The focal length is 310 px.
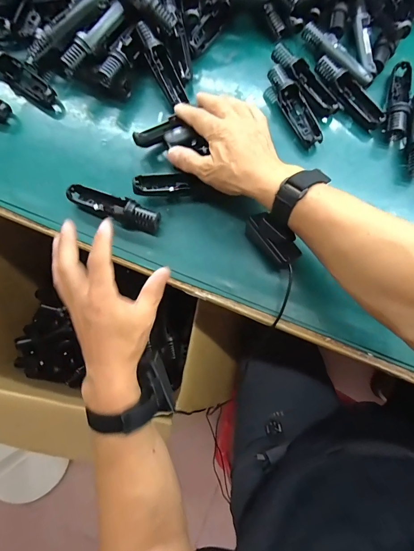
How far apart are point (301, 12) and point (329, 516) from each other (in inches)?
24.56

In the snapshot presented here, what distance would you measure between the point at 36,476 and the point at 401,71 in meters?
1.39

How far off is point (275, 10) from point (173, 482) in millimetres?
633

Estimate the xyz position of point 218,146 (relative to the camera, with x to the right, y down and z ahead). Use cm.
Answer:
(1.3, -14.3, 34.0)

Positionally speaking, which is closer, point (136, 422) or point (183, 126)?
point (136, 422)

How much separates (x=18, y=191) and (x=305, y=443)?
21.12 inches

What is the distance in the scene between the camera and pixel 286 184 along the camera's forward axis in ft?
1.01

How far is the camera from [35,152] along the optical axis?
0.43m

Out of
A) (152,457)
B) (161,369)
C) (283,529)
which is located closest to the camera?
(283,529)

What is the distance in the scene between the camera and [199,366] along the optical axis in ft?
1.74

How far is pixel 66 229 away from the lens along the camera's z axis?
0.33 meters

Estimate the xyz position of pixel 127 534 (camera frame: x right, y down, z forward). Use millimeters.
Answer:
(-80, 261, 309)

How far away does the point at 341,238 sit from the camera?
0.29 metres

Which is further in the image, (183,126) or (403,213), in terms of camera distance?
(403,213)

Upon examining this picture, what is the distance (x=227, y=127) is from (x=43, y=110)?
284 mm

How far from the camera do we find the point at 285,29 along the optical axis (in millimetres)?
448

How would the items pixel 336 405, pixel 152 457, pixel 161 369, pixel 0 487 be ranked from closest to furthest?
pixel 152 457 < pixel 161 369 < pixel 336 405 < pixel 0 487

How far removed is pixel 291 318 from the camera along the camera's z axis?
374 mm

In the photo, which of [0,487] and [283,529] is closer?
[283,529]

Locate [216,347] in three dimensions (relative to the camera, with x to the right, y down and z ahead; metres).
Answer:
(0.017, 0.130, 0.557)

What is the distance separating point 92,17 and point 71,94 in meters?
0.10

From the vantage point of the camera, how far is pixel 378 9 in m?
0.43

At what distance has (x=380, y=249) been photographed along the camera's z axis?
269 millimetres
